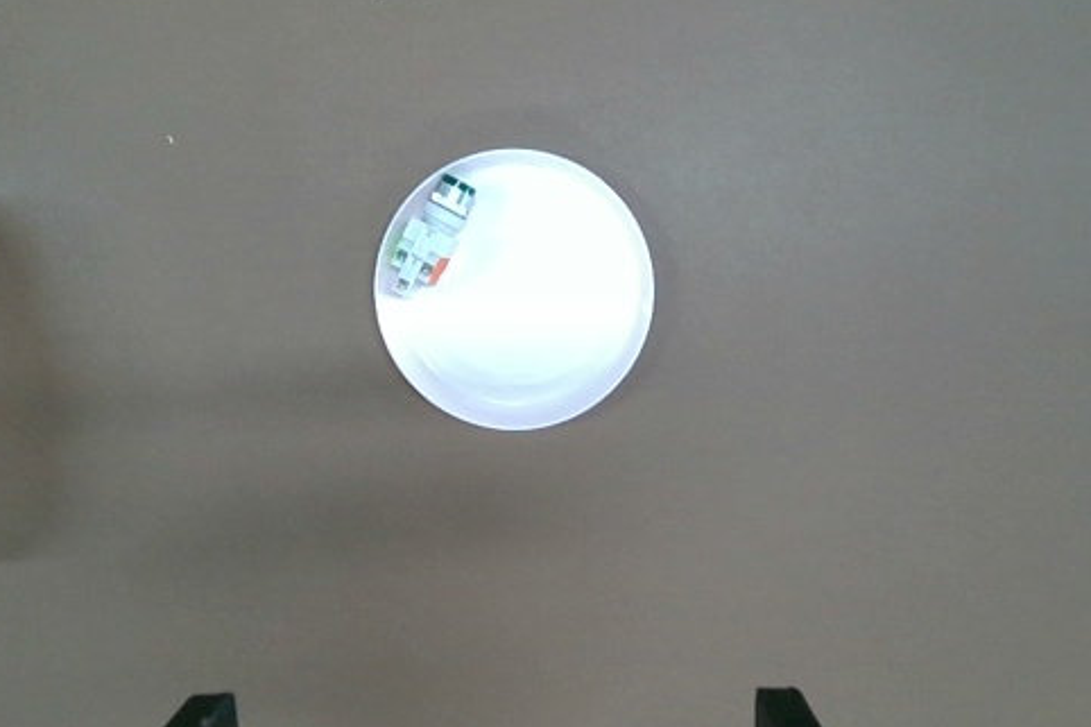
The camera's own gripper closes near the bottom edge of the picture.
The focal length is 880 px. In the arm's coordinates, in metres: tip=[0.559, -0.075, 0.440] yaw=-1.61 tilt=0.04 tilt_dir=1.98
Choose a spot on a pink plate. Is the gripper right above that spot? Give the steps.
Pink plate: pixel (551, 352)
Going straight down, the gripper lands at: (557, 390)
Error right in the picture ≈ -0.004 m
Error up in the picture ≈ 0.026 m
Picture right, in the arm's axes = (cos(yaw), sin(yaw)) = (cos(-1.61), sin(-1.61)) = (-0.039, -0.999)
Picture up, in the arm's axes = (-sin(yaw), cos(yaw)) = (0.999, -0.039)
Move = error right * picture right + error up * picture up = -0.004 * (-0.039, -0.999) + 0.026 * (0.999, -0.039) = (0.026, 0.003) m
Goal = tip + move = (0.559, -0.075) + (0.026, 0.003) = (0.585, -0.072) m
Distance to move = sqrt(0.026^2 + 0.003^2) = 0.026 m
Lined up (within 0.02 m)? 0.026 >= 0.02, so no
